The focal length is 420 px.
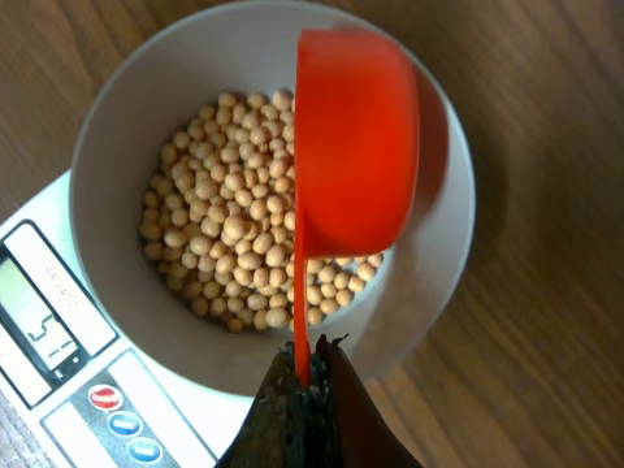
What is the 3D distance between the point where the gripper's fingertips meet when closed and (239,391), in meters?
0.033

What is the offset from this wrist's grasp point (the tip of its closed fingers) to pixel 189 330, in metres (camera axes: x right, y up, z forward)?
(-0.038, 0.001, 0.047)

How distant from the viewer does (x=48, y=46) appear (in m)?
0.207

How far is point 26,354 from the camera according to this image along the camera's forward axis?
18.2cm

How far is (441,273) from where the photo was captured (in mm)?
129

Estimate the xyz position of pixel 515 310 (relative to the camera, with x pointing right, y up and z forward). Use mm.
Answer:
(99, -37, 209)

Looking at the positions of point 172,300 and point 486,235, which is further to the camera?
point 486,235

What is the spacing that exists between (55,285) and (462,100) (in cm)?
21.1

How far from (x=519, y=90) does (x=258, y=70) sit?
14.2 centimetres

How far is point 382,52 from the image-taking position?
104 mm

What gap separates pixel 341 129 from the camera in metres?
0.095

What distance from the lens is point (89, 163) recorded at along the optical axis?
0.407 feet

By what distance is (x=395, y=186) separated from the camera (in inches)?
3.90

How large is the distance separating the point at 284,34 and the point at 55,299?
0.482 ft

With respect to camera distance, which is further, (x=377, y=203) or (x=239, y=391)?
(x=239, y=391)

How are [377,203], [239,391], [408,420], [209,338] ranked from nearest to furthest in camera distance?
[377,203]
[239,391]
[209,338]
[408,420]

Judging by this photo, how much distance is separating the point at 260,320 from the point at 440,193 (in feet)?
0.258

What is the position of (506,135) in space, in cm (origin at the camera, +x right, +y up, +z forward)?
(9.7, 4.9, 21.4)

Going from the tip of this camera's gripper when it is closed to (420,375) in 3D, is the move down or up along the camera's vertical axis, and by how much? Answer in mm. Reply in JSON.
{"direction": "down", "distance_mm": 34}

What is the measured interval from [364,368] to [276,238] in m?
0.057

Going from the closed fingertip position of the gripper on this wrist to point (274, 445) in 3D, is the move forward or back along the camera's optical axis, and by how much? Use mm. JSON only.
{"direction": "back", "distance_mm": 33}

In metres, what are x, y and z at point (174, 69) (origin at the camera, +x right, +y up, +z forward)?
(-0.045, 0.054, 0.136)

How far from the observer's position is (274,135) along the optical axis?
0.159 meters

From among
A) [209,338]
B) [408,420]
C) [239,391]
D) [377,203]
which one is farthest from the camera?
[408,420]

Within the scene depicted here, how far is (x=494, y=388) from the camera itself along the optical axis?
0.678ft

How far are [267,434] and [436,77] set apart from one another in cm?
19.9

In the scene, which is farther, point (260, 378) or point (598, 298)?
point (598, 298)
